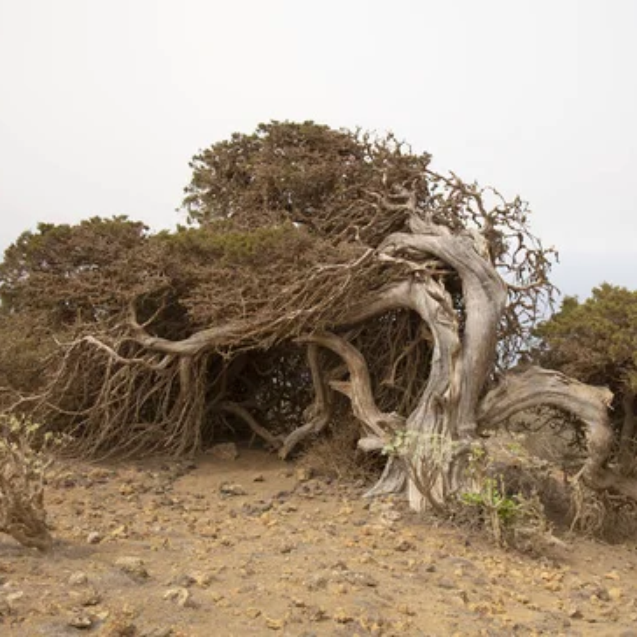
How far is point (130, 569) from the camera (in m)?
5.611
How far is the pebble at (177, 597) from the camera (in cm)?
497.9
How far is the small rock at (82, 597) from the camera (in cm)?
482.0
